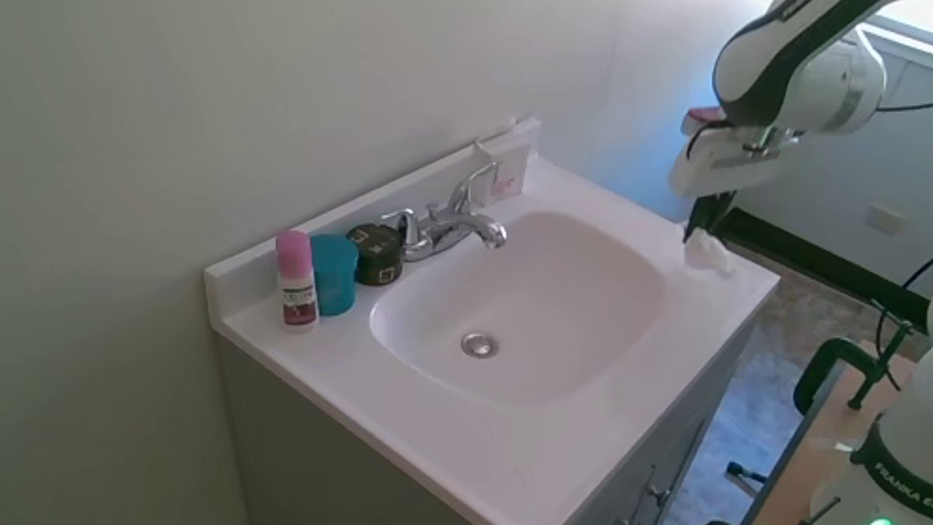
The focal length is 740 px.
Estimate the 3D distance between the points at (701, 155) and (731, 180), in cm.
9.1
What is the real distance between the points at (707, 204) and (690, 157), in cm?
10.7
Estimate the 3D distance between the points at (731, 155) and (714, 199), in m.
0.069
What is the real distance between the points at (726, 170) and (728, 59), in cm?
18.7
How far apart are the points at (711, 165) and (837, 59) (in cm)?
18.7
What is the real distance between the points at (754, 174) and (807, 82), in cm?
23.7
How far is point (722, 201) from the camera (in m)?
0.966
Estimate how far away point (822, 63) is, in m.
0.724
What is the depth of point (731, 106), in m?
0.747
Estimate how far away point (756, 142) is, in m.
0.873
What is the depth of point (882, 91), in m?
0.754
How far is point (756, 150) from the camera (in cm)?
89.4
